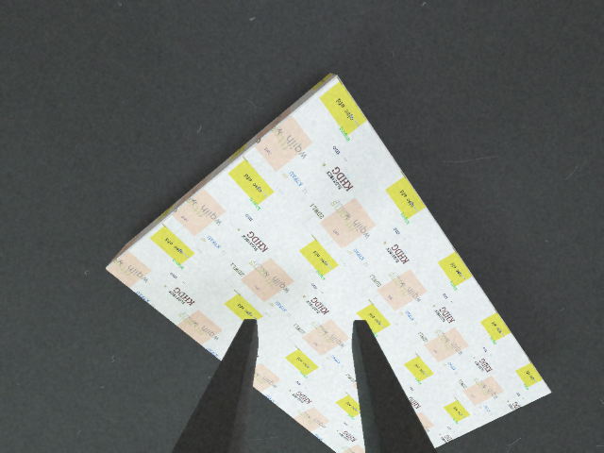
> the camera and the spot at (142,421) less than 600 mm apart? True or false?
true
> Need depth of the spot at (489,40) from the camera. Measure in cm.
17.0
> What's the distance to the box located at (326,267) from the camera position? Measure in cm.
18.9
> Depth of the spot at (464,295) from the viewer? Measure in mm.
201
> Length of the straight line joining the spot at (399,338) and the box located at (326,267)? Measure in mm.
70
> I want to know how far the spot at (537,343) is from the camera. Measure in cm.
25.9
